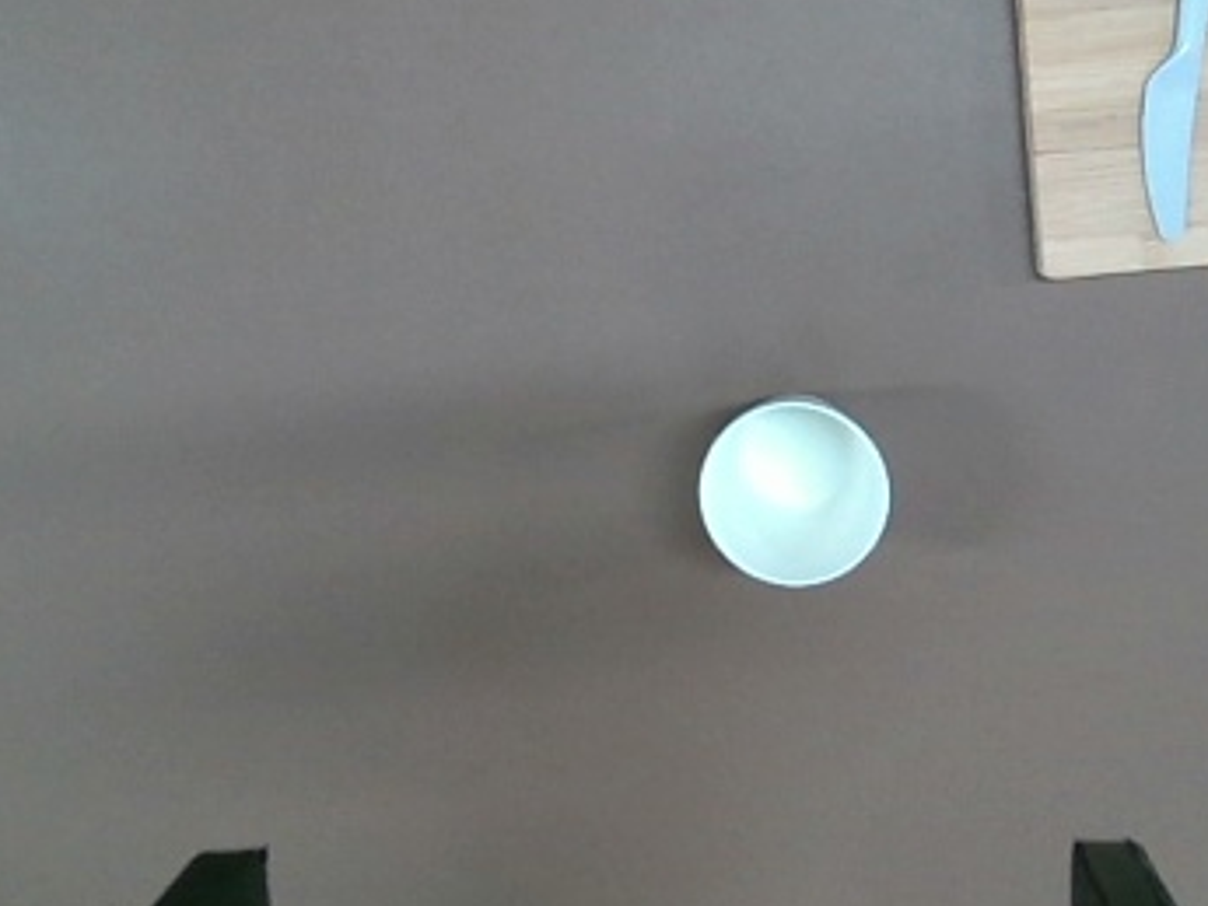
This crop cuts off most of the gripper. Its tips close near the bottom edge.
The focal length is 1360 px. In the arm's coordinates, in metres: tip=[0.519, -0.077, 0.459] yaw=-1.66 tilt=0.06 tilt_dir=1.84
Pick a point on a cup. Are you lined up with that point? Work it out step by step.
Cup: pixel (796, 491)
Spot straight below the gripper: (785, 364)
Error right in the image ~ 0.006 m
Error up in the image ~ -0.053 m
Image right, in the arm's axes = (cos(yaw), sin(yaw)) = (cos(-1.66), sin(-1.66)) = (-0.089, -0.996)
Image up, in the arm's axes = (-sin(yaw), cos(yaw)) = (0.996, -0.089)
Move = error right * image right + error up * image up = 0.006 * (-0.089, -0.996) + (-0.053) * (0.996, -0.089) = (-0.053, -0.001) m
New position = tip + move = (0.519, -0.077) + (-0.053, -0.001) = (0.466, -0.078) m
Distance to move = sqrt((-0.053)**2 + (-0.001)**2) = 0.053 m
Lined up (within 0.02 m)? 0.053 >= 0.02, so no
